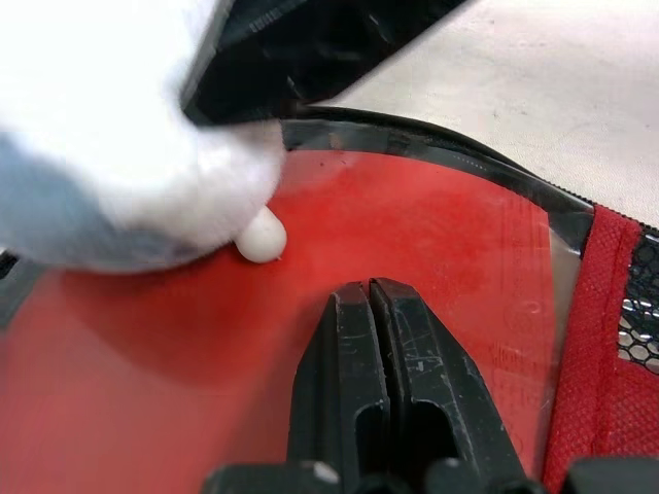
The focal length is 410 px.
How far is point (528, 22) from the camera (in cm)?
20.8
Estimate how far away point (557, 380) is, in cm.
8.9
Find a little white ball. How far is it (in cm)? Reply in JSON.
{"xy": [262, 241], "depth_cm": 10.4}
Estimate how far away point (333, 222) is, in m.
0.117
